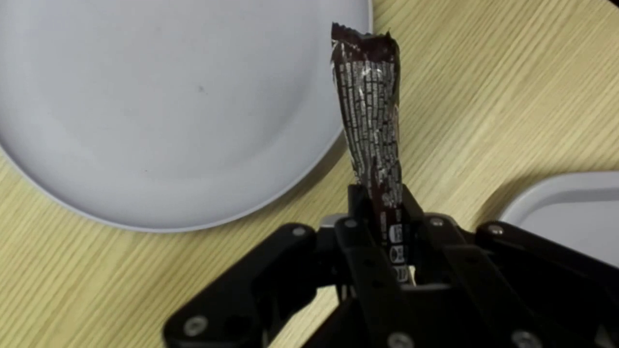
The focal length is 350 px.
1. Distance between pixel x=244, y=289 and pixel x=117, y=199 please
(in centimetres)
18.0 cm
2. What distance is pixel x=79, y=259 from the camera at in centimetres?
24.0 cm
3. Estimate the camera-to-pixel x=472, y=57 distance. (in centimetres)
23.8 cm
